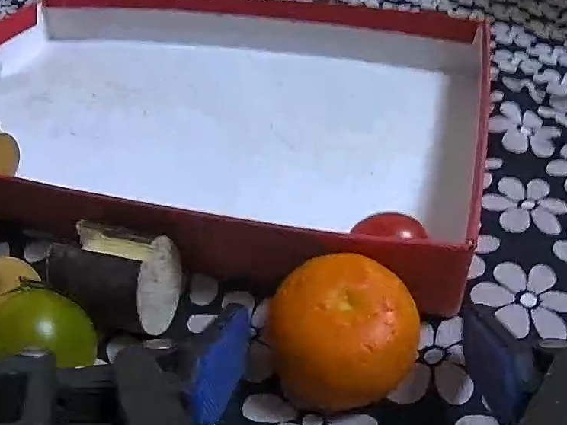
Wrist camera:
<question>For the green-red tomato at pixel (33,317) to end up at the small red tomato at pixel (389,220), does it shift right or left?</question>
<answer>right</answer>
<question>Which horizontal direction in the frame leads the green-red tomato at pixel (33,317) to the round orange citrus fruit at pixel (342,317)?</question>
<answer>right</answer>
<question>Is the round orange citrus fruit at pixel (342,317) too big across to fit between gripper fingers set to 6 cm? (Y/N)</question>
<answer>N</answer>
<question>If someone slid the small red tomato at pixel (389,220) over to the round orange citrus fruit at pixel (342,317), would it travel up or down in the frame?</question>
<answer>down</answer>
